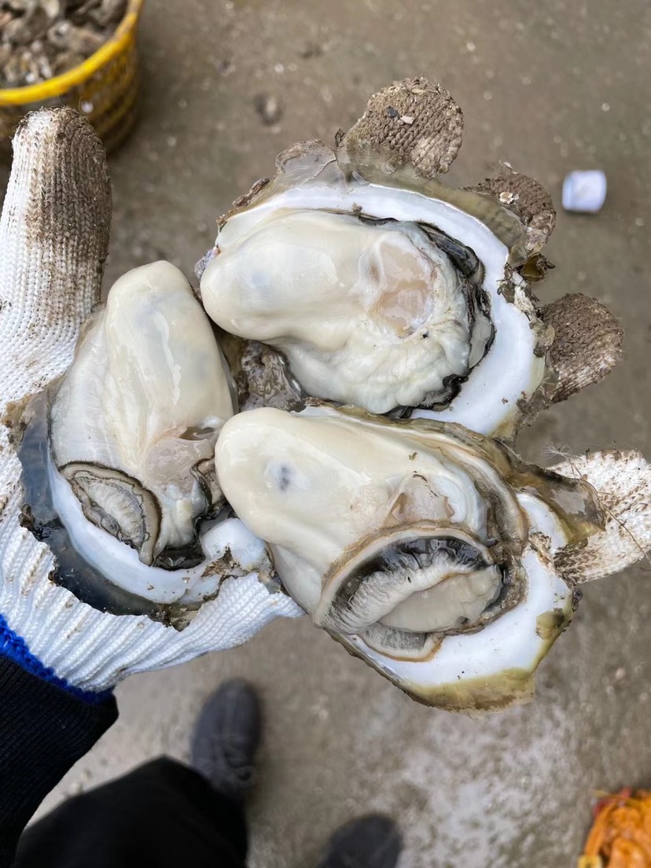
the black shoe located at 228,737 distance to camera (m): 1.38
the spot at 84,21 depth from viewpoint (m): 1.32
closer to camera (the spot at 129,10 vs the spot at 465,560): spot at 465,560
depth at the spot at 616,7 (m): 1.54
3D distance between the spot at 84,21 and the black shoe located at 228,737 (m): 1.03
